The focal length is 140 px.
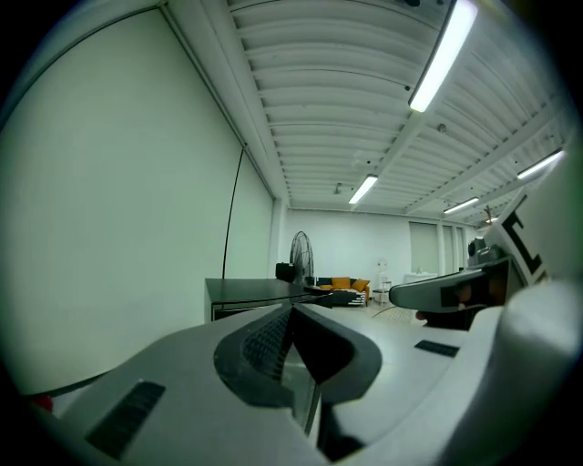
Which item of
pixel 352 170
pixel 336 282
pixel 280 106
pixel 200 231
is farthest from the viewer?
pixel 336 282

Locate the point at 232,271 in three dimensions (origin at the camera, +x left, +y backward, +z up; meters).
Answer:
(0.695, -1.558, -0.453)

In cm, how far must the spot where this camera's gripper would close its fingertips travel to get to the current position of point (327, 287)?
387.2

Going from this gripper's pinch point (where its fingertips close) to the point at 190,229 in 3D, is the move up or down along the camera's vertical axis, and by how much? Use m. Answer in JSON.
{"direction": "up", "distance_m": 0.087}

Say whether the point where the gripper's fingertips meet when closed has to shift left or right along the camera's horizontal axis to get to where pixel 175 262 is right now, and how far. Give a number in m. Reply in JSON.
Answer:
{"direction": "left", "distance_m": 0.791}

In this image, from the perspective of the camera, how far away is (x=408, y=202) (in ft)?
10.662

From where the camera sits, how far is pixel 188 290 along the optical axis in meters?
0.866

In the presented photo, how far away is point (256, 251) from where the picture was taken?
7.645 feet

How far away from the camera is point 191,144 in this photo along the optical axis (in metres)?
0.809

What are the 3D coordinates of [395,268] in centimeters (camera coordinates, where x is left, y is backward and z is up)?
(-319.9, -353.9, -103.3)

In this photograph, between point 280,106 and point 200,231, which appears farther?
point 280,106

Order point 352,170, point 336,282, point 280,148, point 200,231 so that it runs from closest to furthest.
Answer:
1. point 200,231
2. point 280,148
3. point 352,170
4. point 336,282

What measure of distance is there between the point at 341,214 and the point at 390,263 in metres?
2.144

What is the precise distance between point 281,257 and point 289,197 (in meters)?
1.710

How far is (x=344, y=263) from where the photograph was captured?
12.481 ft

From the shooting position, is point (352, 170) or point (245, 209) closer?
point (245, 209)

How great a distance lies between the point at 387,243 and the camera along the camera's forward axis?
370.7cm

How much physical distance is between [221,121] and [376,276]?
474.3cm

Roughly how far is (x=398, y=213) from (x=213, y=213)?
190.76 inches

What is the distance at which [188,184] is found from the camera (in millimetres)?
851

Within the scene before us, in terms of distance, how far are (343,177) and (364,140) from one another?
40.60 inches

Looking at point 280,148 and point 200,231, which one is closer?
point 200,231

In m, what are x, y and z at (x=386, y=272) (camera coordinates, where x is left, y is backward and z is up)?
(-2.870, -3.556, -1.151)

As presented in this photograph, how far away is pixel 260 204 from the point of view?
2.439m

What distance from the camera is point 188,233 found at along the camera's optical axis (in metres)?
0.891

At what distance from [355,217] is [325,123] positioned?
10.041 ft

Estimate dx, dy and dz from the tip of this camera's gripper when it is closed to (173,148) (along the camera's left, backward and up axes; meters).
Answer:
(0.783, -0.551, 0.622)
